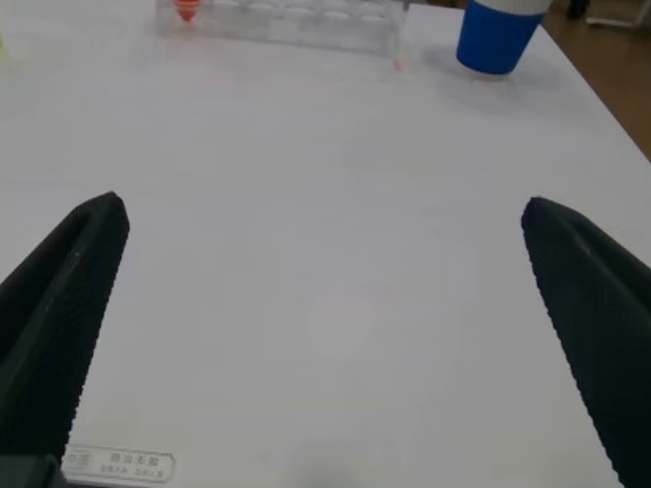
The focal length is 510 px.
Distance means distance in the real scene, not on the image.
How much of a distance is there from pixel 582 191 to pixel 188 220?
292 millimetres

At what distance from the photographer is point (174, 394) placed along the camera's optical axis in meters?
0.23

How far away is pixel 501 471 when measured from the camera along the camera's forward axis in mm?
234

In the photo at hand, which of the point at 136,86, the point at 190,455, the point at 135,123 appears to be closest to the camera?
the point at 190,455

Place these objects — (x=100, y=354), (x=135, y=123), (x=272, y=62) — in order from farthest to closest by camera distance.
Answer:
(x=272, y=62) > (x=135, y=123) > (x=100, y=354)

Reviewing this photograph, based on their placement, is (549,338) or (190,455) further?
(549,338)

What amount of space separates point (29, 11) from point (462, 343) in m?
0.52

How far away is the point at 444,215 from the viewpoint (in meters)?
0.36

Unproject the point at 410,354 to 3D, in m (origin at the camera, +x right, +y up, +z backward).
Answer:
(0.043, -0.057, -0.270)

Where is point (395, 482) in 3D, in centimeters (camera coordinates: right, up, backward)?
(3.0, -10.2, -22.3)

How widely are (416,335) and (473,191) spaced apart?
0.477ft

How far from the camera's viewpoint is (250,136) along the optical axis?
1.282 feet

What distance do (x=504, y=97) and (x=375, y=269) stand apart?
0.28 meters

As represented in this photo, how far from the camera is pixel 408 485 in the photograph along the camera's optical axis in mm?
223

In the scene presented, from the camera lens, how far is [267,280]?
0.29m

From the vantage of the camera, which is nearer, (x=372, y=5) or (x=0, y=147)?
(x=0, y=147)

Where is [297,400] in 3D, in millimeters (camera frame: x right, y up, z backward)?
(-13, -73, -242)

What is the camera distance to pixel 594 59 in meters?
2.46

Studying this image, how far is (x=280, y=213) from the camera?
33.3cm

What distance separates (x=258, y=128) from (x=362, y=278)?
165 millimetres

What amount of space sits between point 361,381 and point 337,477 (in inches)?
1.92

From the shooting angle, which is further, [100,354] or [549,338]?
[549,338]

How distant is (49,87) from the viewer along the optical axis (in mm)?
400
